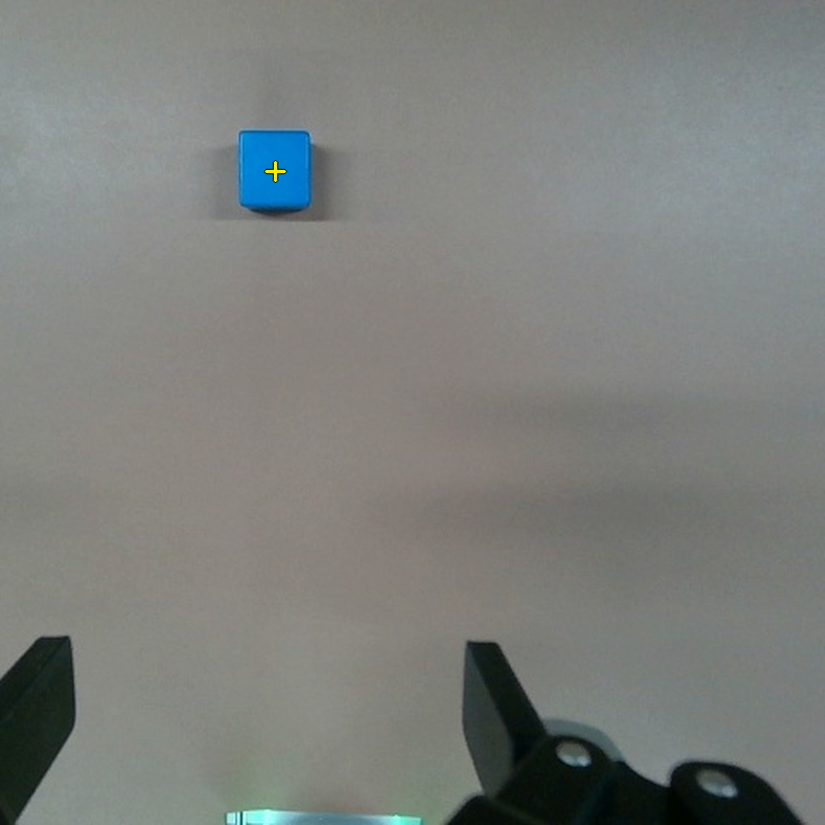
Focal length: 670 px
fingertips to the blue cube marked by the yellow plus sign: 36.9 cm
